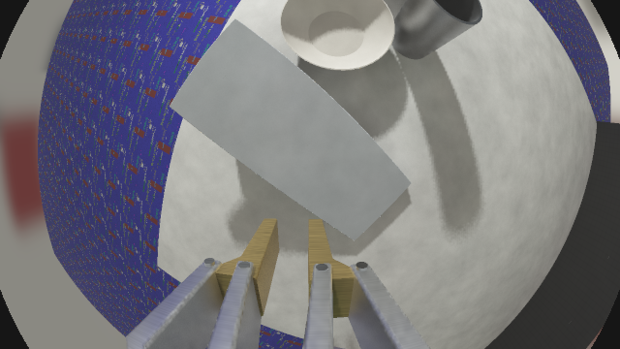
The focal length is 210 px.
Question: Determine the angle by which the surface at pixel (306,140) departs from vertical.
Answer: ~74 deg.

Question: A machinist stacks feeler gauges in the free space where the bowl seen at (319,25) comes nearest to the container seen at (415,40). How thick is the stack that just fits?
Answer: ~0.4 centimetres.

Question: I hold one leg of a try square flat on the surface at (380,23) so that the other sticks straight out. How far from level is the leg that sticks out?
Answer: ~40 deg.

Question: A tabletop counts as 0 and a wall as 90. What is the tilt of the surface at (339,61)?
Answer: ~41 deg.

